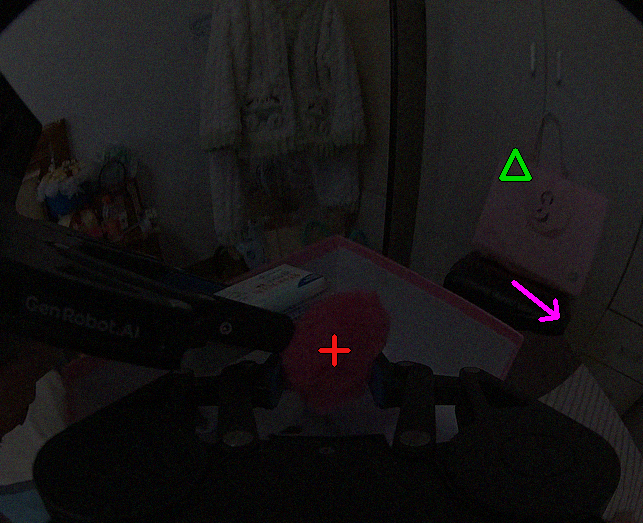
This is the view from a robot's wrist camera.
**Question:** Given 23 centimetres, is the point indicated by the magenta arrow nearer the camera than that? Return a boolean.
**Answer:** False

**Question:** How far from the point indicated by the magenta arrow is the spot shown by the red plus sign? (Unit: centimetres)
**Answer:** Around 70.6 centimetres.

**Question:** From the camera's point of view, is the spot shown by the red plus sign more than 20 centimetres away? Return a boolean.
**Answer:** False

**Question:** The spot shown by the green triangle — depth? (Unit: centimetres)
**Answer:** Maybe 59.7 centimetres.

